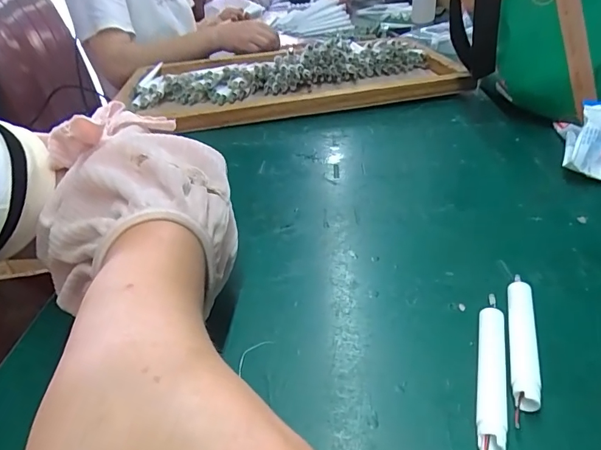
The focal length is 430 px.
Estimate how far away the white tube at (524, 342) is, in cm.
22.8
